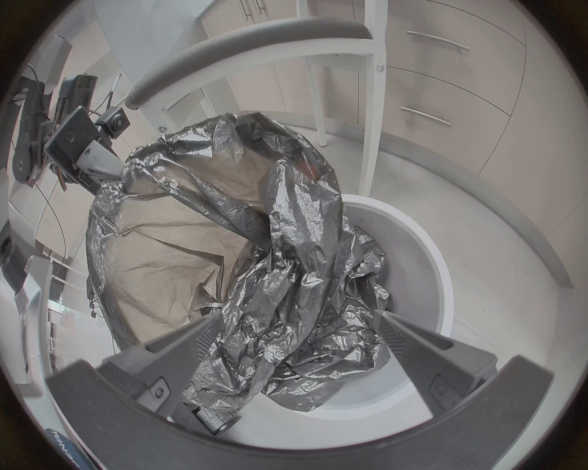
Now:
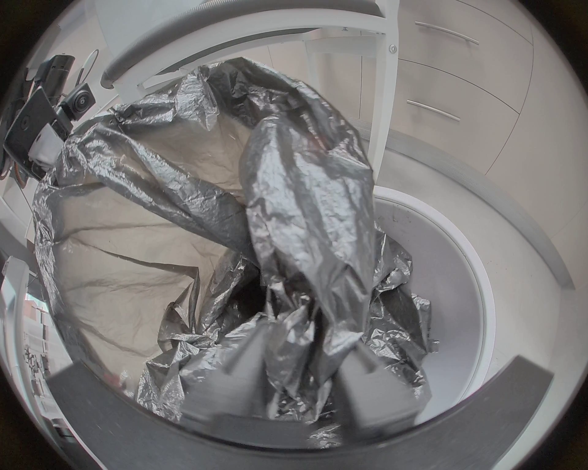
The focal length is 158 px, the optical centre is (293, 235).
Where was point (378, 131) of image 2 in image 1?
[370, 141]
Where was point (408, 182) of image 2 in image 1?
[403, 183]
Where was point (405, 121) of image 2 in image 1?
[400, 126]
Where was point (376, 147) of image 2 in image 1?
[369, 154]
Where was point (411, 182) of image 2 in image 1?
[406, 183]
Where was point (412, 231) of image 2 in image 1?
[387, 230]
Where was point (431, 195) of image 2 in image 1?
[425, 195]
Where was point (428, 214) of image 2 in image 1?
[397, 217]
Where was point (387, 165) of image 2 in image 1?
[384, 167]
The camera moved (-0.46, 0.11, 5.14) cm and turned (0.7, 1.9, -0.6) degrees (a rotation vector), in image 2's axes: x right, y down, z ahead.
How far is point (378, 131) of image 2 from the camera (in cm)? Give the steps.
In image 1: (370, 141)
Lens distortion: too large to triangulate
Depth by eye ~ 24.8 cm
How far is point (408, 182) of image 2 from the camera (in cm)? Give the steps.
In image 1: (403, 183)
Lens distortion: too large to triangulate
Depth by eye ~ 42.3 cm
